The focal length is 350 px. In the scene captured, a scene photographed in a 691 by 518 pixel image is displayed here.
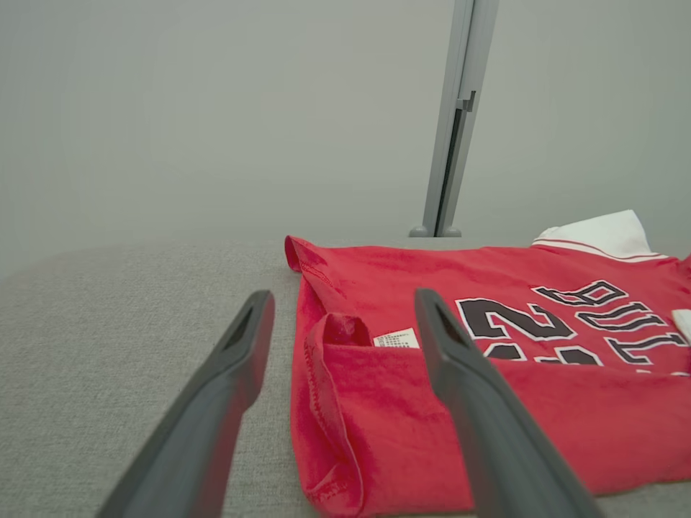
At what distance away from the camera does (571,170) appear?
2.330ft

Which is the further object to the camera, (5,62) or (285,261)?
(5,62)

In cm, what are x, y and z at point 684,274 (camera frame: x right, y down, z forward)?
(33.4, 1.5, 32.4)

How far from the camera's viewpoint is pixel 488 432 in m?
0.062

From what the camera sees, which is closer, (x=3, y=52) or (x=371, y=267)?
(x=371, y=267)

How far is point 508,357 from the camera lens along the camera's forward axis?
8.97 inches

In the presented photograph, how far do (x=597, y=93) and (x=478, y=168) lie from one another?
250 mm

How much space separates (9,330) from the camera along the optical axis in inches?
10.70

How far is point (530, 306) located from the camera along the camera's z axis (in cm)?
27.2

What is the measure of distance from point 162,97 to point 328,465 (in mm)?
688

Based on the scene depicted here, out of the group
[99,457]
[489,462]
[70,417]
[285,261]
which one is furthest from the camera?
[285,261]

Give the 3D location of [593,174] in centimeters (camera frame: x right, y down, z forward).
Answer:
(51.9, -17.8, 71.3)

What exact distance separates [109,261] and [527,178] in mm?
737

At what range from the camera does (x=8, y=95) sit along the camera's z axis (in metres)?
0.616

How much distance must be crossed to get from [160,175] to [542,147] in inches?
29.84

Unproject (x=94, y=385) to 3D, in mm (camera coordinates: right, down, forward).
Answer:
(-158, 80, 217)

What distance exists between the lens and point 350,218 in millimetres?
755

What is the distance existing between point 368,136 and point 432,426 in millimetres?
597

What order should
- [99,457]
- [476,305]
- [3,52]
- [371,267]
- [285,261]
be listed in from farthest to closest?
[3,52] > [285,261] > [371,267] > [476,305] > [99,457]

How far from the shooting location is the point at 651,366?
22.3cm

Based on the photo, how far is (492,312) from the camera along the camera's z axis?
268 millimetres

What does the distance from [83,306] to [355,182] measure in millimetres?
526
